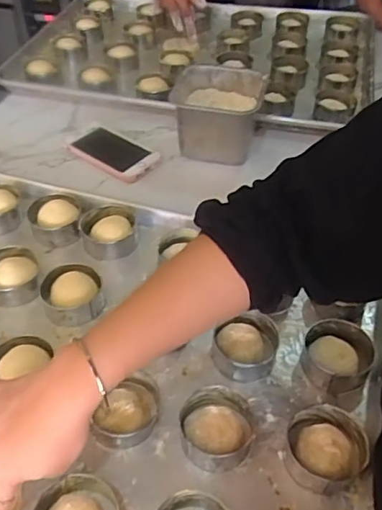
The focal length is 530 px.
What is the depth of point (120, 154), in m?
0.736
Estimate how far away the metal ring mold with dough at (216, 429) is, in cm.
44.0
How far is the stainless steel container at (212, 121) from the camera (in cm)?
72.9
